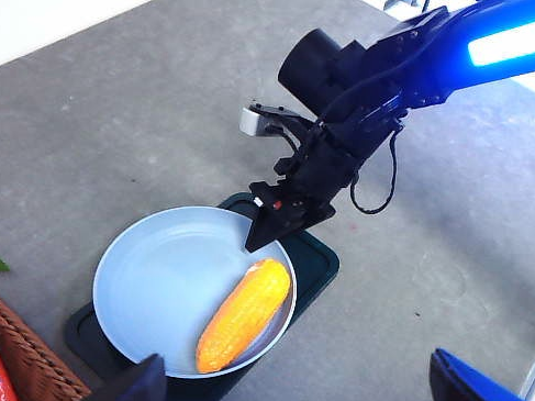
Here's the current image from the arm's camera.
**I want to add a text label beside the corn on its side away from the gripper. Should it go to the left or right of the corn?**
Left

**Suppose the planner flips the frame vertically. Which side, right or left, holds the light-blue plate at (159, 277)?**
Left

